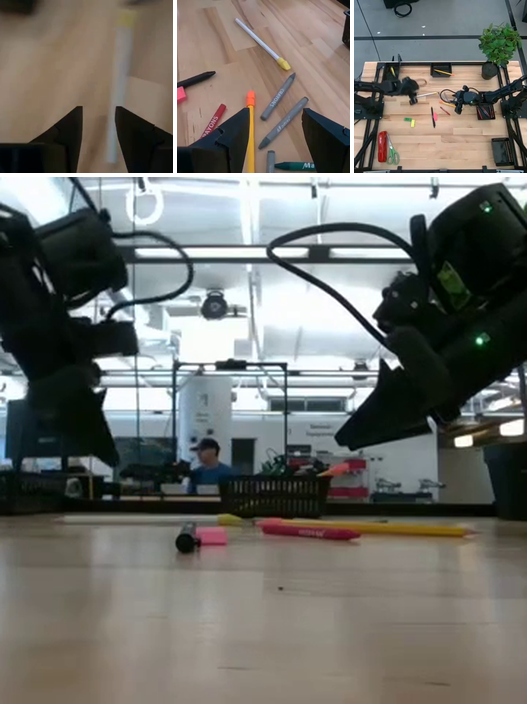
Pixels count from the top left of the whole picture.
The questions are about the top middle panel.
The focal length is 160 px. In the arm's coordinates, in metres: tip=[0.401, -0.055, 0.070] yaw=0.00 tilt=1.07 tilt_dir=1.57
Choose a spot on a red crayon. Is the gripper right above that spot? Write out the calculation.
Red crayon: pixel (212, 121)
Going straight down, the gripper lands at: (273, 149)
Offset right in the picture ≈ -0.071 m
Offset up in the picture ≈ 0.032 m
Picture right, in the arm's axes = (cos(yaw), sin(yaw)) = (cos(0.00), sin(0.00)) = (1.000, 0.000)
Picture up, in the arm's axes = (-sin(yaw), cos(yaw)) = (0.000, 1.000)
Move = offset right × picture right + offset up × picture up = -0.071 × (1.000, 0.000) + 0.032 × (0.000, 1.000) = (-0.071, 0.032) m
Target = tip + move = (0.401, -0.055) + (-0.071, 0.032) = (0.330, -0.023) m
Distance to move = √((-0.071)² + 0.032²) = 0.078 m
Lined up (within 0.02 m)? 0.078 ≥ 0.02, so no
